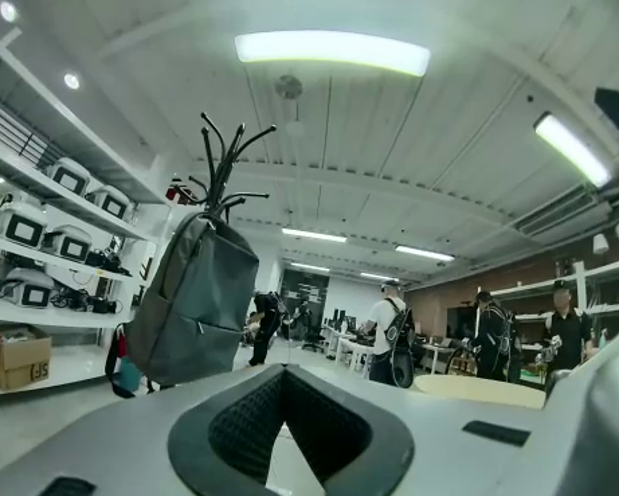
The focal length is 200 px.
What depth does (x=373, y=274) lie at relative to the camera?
16.536 feet

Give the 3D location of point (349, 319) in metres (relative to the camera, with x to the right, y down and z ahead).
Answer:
(0.877, 1.488, 4.124)

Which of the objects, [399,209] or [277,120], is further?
[399,209]

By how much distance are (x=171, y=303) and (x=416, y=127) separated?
7.578 ft

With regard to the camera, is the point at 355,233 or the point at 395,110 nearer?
the point at 395,110

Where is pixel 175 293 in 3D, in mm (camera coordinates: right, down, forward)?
(-263, 87, 337)

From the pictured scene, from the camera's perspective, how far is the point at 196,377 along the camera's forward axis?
0.347 m

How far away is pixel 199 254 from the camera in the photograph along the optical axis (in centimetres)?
40.0

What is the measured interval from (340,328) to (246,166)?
3721 mm

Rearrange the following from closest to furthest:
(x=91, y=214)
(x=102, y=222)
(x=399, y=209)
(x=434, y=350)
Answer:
(x=91, y=214) < (x=102, y=222) < (x=399, y=209) < (x=434, y=350)

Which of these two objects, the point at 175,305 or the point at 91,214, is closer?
the point at 175,305

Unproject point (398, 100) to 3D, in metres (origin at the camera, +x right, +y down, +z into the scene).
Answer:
(0.791, -1.275, 1.535)

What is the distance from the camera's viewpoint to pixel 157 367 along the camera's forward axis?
27.7cm

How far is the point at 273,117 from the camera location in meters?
1.909

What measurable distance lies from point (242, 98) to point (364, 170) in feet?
5.247

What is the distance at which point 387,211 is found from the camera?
3264mm

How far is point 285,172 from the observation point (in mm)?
2566

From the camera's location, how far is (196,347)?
35.2 cm

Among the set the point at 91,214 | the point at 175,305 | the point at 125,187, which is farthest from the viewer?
the point at 125,187

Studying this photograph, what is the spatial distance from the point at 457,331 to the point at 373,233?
2918mm

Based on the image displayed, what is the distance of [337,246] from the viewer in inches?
188.37

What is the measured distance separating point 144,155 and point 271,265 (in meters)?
3.405

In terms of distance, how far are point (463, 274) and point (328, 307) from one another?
10.995 feet
